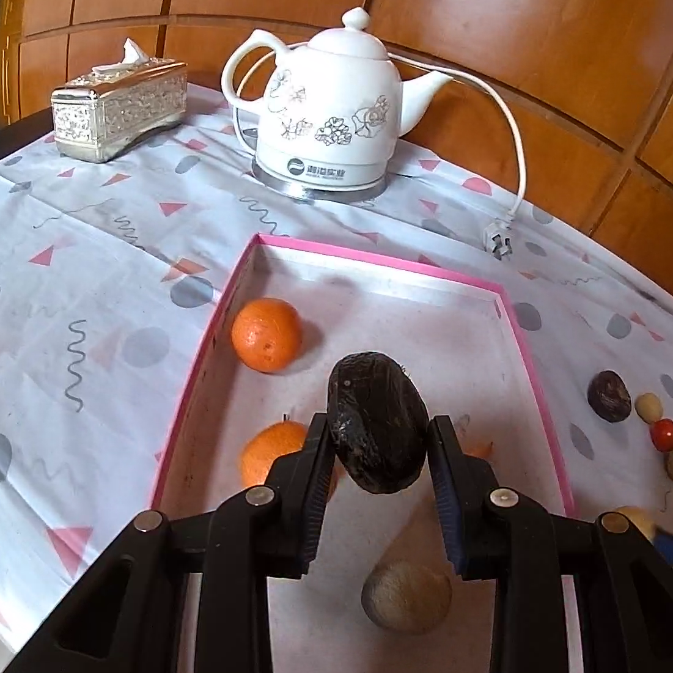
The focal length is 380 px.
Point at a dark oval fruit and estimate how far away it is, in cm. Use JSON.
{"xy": [377, 413], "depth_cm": 10.0}
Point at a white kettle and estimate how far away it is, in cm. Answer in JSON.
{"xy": [333, 110], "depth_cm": 29.4}
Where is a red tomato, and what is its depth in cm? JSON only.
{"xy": [665, 435], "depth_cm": 24.6}
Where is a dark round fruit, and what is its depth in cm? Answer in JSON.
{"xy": [608, 397], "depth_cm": 24.7}
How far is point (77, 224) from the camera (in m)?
0.24
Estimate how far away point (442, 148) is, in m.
0.45
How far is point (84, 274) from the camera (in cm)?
21.0
